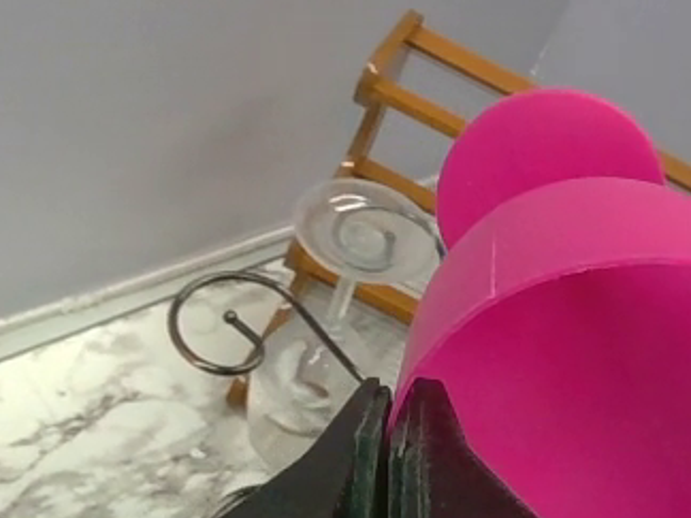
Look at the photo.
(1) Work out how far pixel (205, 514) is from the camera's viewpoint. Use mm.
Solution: 642 mm
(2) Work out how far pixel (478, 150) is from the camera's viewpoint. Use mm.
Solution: 269 mm
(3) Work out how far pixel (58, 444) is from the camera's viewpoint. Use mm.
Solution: 650 mm
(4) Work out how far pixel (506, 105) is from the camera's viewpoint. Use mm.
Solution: 263 mm
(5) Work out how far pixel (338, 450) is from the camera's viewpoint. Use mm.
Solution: 105 mm
